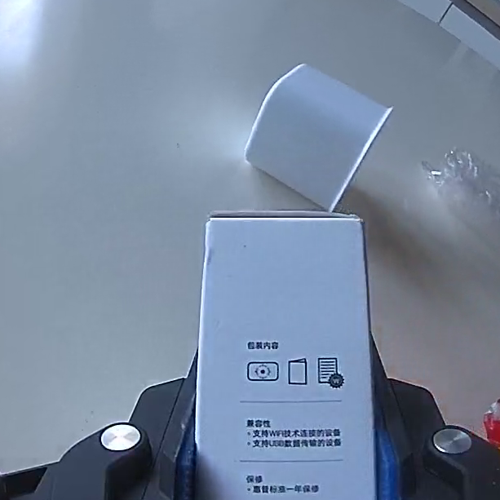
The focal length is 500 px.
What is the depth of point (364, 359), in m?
0.09
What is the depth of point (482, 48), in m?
1.10
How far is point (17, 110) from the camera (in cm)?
23.5
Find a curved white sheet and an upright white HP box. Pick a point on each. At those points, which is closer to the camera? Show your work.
Curved white sheet: pixel (316, 131), depth ≈ 24.6 cm
Upright white HP box: pixel (285, 421), depth ≈ 8.1 cm
Depths: 8.1 < 24.6
Closer to the camera: upright white HP box
